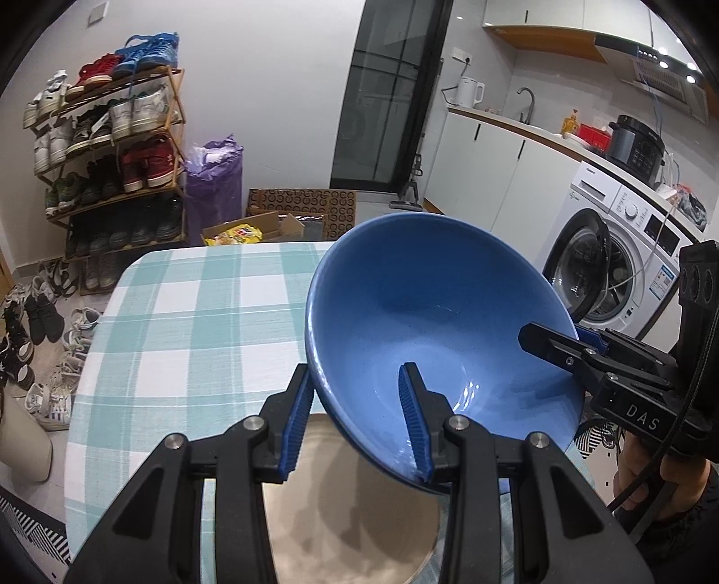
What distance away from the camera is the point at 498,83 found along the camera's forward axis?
1470 millimetres

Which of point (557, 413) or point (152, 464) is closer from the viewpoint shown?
point (152, 464)

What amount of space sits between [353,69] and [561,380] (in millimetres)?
1914

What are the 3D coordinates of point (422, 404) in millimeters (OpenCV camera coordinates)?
(22, 37, 89)

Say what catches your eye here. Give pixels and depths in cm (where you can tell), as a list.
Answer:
- washing machine (607, 269)
- purple bag (216, 179): 72.6 cm
- table (193, 323): 35.0 cm
- beige plate (351, 508): 20.5 cm
- shoe rack (113, 148)

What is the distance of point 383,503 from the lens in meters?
0.210

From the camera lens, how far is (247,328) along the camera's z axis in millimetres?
365

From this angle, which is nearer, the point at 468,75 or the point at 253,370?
the point at 253,370

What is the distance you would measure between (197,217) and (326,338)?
902mm

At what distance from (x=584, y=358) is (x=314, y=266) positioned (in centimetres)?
45.3

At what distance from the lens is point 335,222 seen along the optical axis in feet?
4.051

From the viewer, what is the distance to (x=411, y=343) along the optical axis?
192 mm

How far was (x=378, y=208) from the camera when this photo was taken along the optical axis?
1930 millimetres

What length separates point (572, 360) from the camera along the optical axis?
0.380 ft

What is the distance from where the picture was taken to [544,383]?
145mm

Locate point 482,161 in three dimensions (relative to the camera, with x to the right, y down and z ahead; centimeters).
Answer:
(76.6, -84.2, 142.4)

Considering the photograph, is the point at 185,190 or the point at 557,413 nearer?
the point at 557,413

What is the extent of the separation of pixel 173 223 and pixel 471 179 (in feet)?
5.444
